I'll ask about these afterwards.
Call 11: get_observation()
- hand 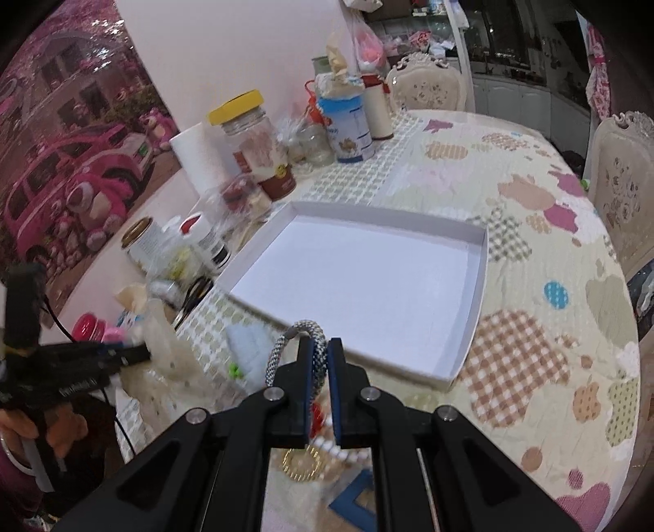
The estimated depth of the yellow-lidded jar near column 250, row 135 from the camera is forty-three centimetres.
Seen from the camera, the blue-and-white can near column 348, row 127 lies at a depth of forty-eight centimetres.
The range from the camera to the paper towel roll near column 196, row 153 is forty-three centimetres.
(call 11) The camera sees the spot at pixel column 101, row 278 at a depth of thirty-six centimetres.
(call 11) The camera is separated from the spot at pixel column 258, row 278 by thirty-eight centimetres.
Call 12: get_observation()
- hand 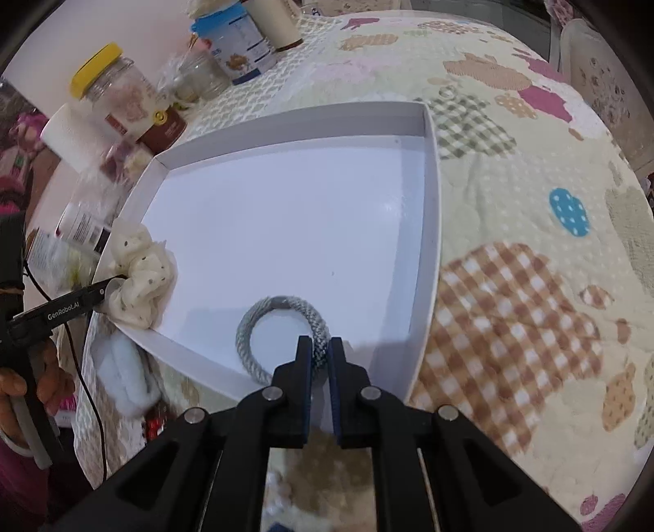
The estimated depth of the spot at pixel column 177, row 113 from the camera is thirty-four centimetres.
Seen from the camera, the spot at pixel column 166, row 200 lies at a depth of twenty-six centimetres.
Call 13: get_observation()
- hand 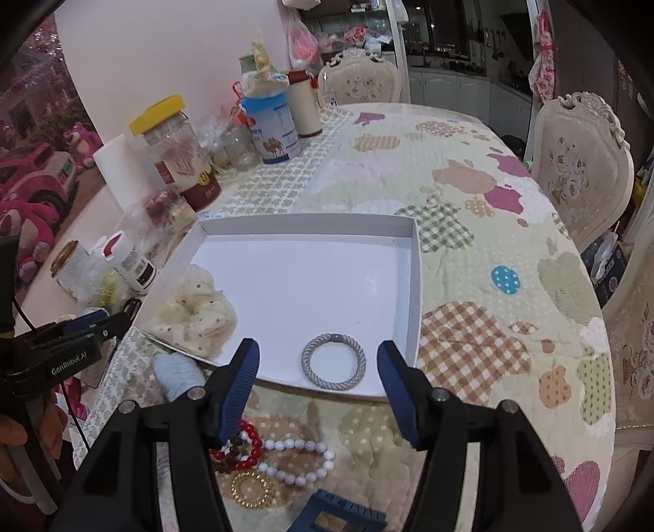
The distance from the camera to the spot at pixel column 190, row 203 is forty-seven centimetres.
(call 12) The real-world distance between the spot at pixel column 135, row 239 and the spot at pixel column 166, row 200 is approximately ten centimetres.
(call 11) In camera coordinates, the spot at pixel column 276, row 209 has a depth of fifty-one centimetres.
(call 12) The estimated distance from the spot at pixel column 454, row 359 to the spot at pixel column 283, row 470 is eleven centimetres.
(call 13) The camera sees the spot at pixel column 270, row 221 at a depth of thirty-five centimetres.
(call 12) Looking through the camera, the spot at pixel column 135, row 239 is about eighteen centimetres away.
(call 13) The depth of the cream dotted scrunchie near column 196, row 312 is twenty-six centimetres.
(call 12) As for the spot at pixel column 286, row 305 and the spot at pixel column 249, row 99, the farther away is the spot at pixel column 249, row 99.
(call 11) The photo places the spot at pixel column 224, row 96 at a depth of forty-nine centimetres.
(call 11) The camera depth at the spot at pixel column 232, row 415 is seven centimetres.
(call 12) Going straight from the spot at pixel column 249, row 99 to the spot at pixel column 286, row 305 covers thirty-four centimetres.
